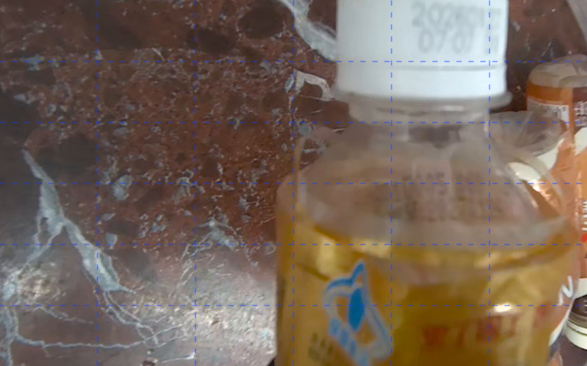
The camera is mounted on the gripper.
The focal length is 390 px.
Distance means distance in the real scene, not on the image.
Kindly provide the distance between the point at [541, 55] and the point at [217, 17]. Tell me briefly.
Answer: I'd say 17.7 centimetres.
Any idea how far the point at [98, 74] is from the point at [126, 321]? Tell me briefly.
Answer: Approximately 8.8 centimetres.
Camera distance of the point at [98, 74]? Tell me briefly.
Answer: Roughly 16.2 centimetres from the viewpoint.
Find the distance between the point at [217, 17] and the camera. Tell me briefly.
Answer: Around 16.6 centimetres.
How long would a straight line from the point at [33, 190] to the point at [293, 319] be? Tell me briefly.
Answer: I'd say 12.8 centimetres.
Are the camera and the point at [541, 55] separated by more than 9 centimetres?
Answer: Yep.
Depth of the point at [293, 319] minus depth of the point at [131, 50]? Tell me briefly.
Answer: Depth difference is -9.0 centimetres.
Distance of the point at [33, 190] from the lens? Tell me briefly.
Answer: It's roughly 16.5 centimetres from the lens.
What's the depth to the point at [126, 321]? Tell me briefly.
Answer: 17.9 centimetres, roughly.
